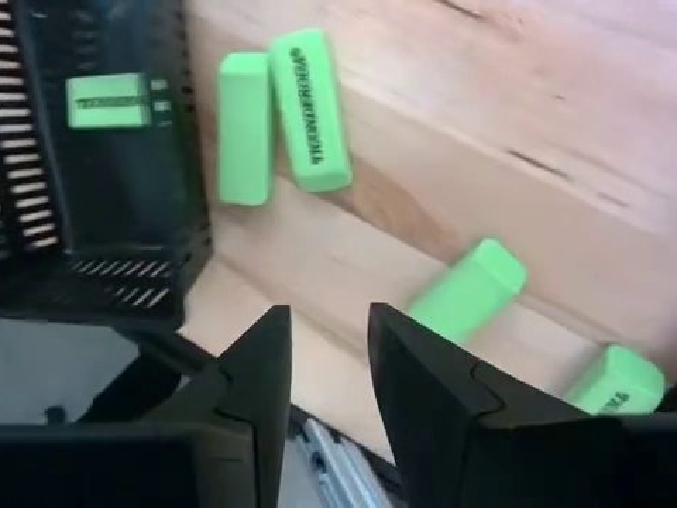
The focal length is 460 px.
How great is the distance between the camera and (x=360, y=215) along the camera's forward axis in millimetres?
192

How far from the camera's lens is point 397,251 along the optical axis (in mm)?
193

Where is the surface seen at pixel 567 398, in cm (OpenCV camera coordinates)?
(8.9, 5.6, 18.8)

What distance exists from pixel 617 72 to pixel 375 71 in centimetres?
8.0

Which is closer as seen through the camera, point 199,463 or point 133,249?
point 199,463

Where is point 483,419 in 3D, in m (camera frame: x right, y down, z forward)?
(0.018, 0.021, 0.061)

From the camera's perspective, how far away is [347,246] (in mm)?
197

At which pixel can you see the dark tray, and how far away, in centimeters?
[57, 155], 21.6 centimeters

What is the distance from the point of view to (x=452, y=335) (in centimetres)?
19.3

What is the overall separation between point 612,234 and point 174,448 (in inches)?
7.08

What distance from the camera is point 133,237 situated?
0.220m

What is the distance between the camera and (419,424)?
0.078 meters

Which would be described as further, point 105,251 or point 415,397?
point 105,251

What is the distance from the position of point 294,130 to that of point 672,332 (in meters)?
0.158

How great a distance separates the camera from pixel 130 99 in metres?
0.189

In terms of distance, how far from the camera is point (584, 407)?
0.600 ft

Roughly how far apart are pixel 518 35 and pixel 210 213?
14.0 cm

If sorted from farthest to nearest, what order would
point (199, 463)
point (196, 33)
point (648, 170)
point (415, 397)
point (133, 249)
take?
point (133, 249) > point (196, 33) > point (648, 170) > point (415, 397) > point (199, 463)
